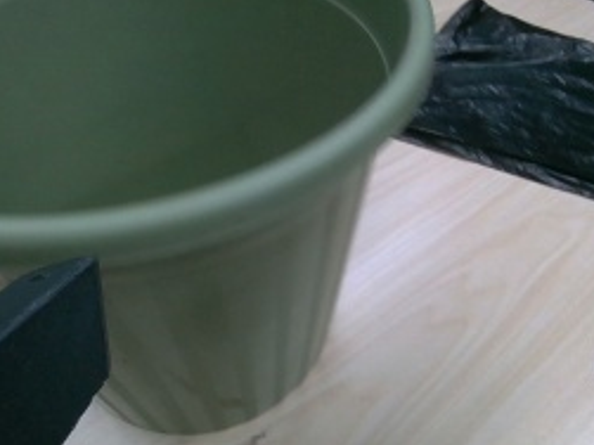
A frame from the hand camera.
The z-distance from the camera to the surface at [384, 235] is 36.1 centimeters.
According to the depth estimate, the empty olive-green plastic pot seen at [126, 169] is 33.7 centimeters from the camera.
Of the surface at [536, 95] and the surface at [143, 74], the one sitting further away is the surface at [536, 95].
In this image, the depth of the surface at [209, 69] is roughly 30.7 centimeters.
